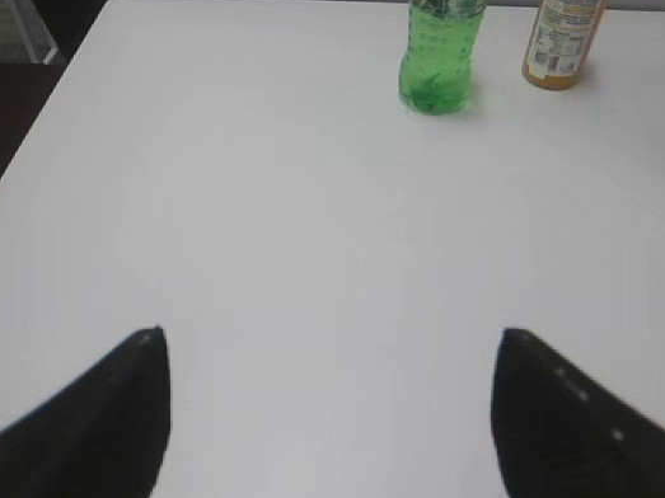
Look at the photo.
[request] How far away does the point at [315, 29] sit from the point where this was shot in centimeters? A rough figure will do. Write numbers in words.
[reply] sixty-five centimetres
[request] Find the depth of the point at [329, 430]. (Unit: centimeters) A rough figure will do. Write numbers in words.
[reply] thirty-seven centimetres
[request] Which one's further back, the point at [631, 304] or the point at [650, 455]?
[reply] the point at [631, 304]
